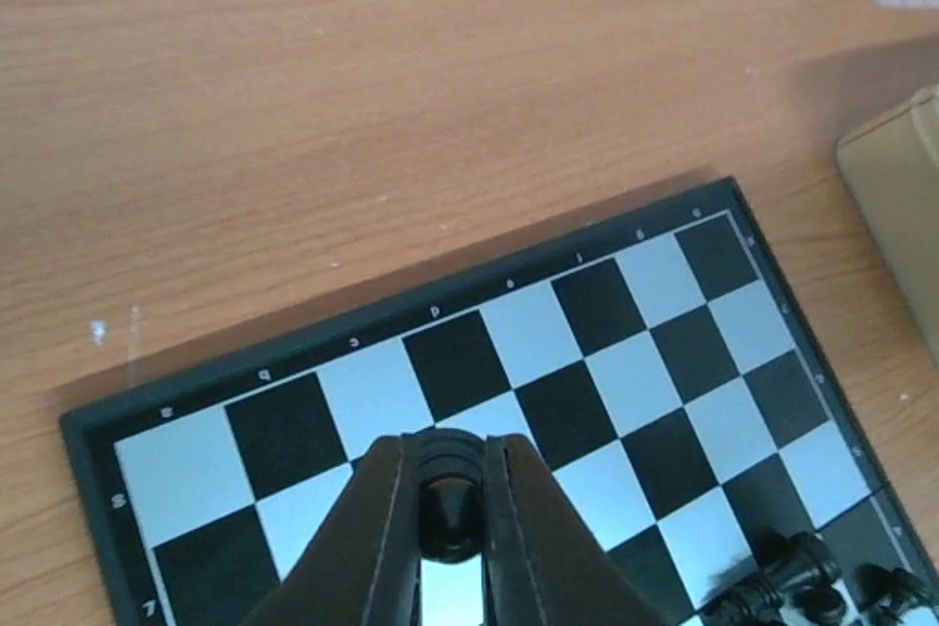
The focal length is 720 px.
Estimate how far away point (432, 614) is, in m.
0.225
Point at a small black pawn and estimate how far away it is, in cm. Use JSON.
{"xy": [908, 593], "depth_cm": 26.5}
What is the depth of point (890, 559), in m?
0.279
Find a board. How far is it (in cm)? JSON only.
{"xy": [643, 345], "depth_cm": 27.9}
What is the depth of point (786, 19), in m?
0.390
